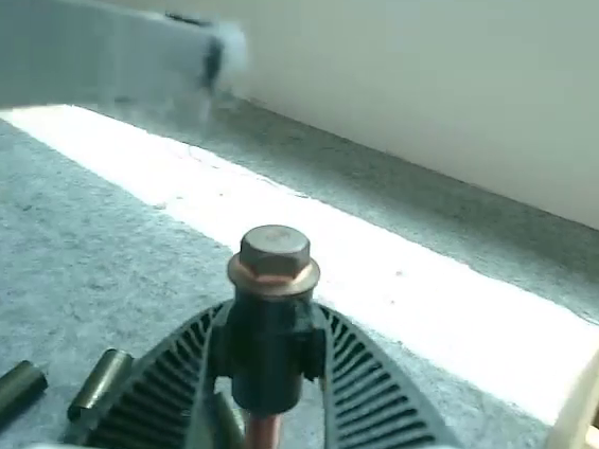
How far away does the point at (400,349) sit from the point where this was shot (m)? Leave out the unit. 0.281
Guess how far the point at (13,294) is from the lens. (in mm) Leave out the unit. 280
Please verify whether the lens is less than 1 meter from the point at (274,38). Yep
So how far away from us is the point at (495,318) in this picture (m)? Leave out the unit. 0.313
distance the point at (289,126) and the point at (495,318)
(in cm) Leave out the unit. 30.7
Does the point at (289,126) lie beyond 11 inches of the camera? Yep
